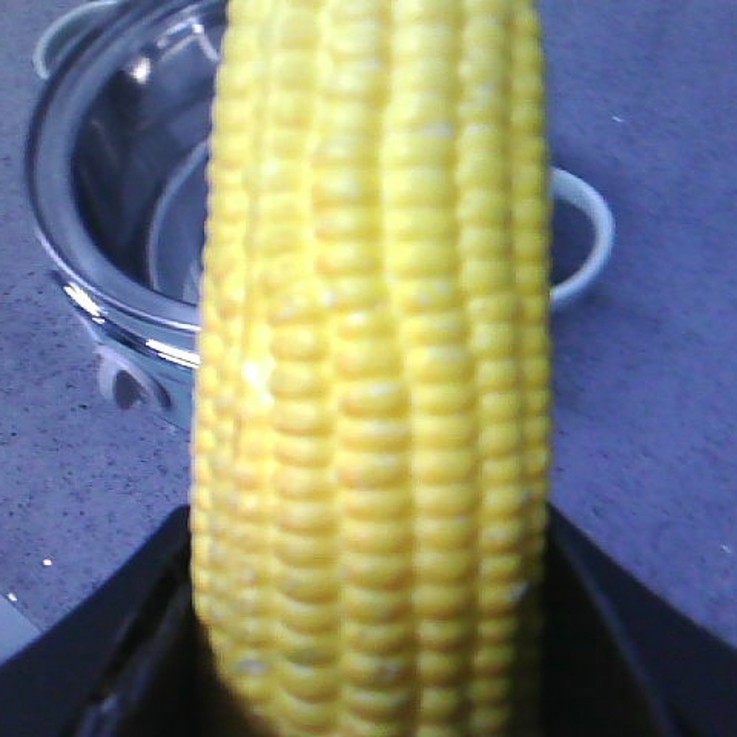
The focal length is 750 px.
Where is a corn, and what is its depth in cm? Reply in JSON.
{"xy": [372, 430], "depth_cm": 8.0}
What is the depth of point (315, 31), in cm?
8.3
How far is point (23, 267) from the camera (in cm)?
49.2
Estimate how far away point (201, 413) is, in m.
0.088
